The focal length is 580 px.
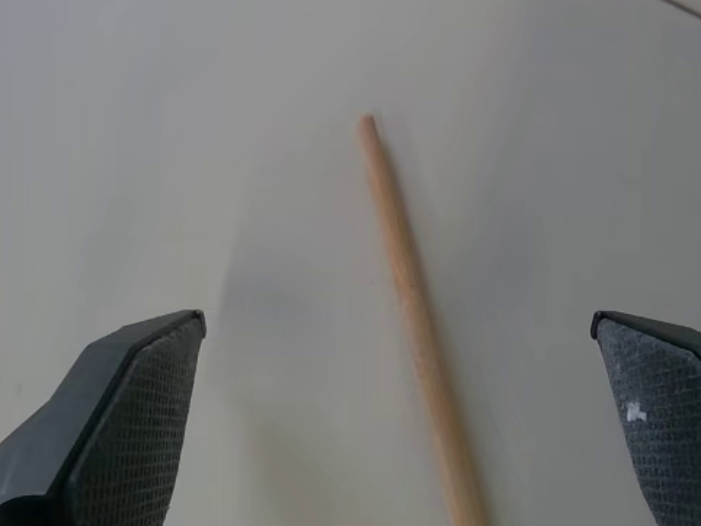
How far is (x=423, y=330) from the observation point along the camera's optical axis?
0.120 metres

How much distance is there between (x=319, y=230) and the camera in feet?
0.398

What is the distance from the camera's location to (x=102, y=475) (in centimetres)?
6.2

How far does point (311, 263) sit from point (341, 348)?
0.73 inches

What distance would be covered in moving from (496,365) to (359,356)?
0.091 ft

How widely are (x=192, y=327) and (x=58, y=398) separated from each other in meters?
0.031

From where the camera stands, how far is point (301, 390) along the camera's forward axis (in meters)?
0.114

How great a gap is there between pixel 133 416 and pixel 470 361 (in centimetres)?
7.0

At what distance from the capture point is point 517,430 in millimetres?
114

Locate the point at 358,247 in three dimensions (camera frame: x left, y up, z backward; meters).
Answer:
(-0.002, 0.003, -0.121)

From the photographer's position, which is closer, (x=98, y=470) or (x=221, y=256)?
(x=98, y=470)

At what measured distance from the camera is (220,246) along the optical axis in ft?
0.402

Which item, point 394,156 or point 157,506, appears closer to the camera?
point 157,506

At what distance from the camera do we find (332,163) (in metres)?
0.124

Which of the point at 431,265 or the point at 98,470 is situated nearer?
the point at 98,470

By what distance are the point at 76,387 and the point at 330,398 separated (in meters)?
0.057

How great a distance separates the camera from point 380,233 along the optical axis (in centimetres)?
12.4

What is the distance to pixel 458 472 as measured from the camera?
0.376 feet

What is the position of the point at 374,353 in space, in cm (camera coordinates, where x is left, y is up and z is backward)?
(-0.5, -1.9, -11.7)

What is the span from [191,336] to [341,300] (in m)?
0.035

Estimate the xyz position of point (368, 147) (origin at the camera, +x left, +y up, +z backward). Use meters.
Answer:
(-0.004, 0.025, -0.127)
